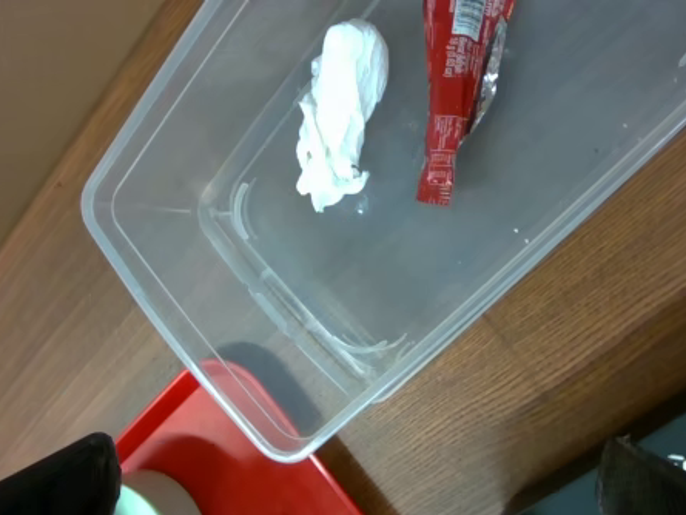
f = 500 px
Where is the white tissue at (350,68) left-right relative to the gripper fingers, and how far? Roughly is fine.
Answer: left: 5mm
How far is the white tissue at (350,68) in front of your fingers, counting only the direction they point? Roughly is fine.
Answer: 224mm
